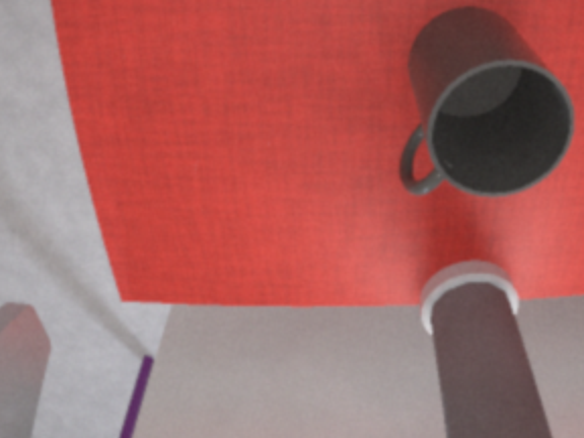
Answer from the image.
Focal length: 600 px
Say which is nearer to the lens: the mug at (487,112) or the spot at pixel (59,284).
the mug at (487,112)

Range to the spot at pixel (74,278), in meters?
1.782 m

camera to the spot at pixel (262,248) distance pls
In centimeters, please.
52.1 cm

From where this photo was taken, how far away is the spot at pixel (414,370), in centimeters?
66.5 cm

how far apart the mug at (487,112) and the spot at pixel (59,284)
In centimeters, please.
166.2 cm

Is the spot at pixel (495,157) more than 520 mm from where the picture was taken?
no

